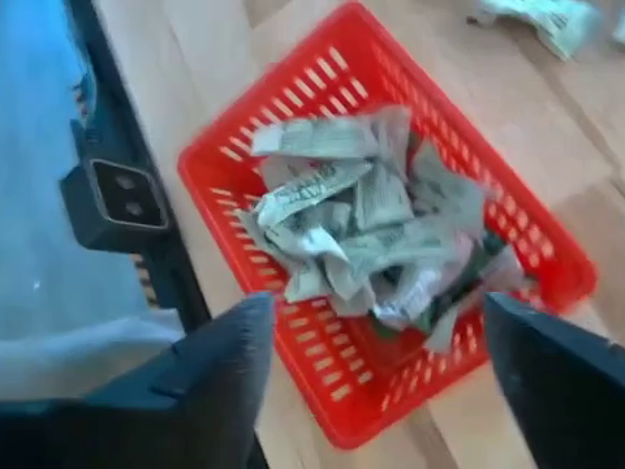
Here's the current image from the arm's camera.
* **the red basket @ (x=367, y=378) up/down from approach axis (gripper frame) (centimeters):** down: 7.8
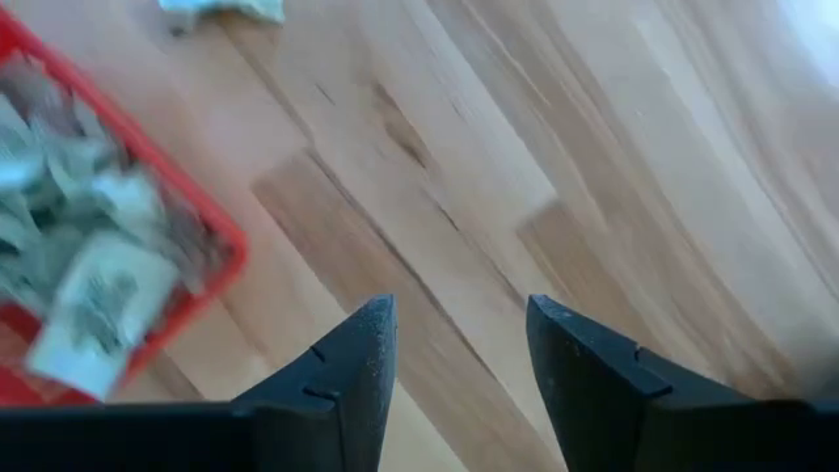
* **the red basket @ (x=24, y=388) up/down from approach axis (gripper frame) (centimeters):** down: 6.3
